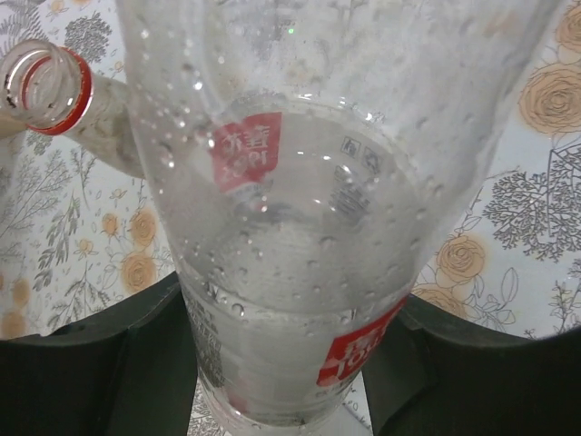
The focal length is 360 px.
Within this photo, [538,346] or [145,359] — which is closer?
[538,346]

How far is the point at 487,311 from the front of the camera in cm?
21.3

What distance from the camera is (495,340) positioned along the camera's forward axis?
2.76 inches

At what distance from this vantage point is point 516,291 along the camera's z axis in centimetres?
20.7

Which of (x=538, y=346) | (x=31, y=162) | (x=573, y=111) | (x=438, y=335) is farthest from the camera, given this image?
(x=31, y=162)

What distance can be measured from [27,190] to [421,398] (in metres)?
0.423

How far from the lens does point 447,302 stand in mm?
221

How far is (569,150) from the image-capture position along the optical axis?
0.654 feet

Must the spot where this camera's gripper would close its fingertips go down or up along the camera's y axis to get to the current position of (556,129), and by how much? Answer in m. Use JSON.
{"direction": "up", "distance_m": 0.071}

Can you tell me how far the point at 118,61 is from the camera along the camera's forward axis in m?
0.323

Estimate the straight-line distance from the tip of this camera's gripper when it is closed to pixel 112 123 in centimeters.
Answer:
11.0

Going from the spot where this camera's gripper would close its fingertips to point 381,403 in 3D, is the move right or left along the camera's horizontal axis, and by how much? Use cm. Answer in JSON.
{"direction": "right", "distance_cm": 3.0}

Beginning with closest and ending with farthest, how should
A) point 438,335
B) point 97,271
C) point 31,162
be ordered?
point 438,335 → point 97,271 → point 31,162

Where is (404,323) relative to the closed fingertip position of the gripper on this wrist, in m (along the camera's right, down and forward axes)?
(0.030, 0.006, -0.066)

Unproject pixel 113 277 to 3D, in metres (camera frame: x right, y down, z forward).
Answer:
(-0.154, 0.051, 0.321)

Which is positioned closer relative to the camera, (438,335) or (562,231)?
(438,335)

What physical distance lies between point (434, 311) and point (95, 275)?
322 mm

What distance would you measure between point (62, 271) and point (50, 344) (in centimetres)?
34.6

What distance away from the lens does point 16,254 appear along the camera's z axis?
0.372 metres

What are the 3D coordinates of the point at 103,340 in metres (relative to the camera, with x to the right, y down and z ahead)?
(-0.033, 0.022, 0.064)

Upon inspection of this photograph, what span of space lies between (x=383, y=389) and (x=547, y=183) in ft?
0.574

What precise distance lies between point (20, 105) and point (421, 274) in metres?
0.234

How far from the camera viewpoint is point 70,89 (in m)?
0.154

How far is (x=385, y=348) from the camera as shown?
0.099 m

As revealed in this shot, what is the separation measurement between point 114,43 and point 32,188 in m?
0.172

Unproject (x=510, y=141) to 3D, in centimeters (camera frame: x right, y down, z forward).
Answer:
(13.6, -4.8, 21.0)

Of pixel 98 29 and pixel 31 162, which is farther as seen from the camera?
pixel 31 162
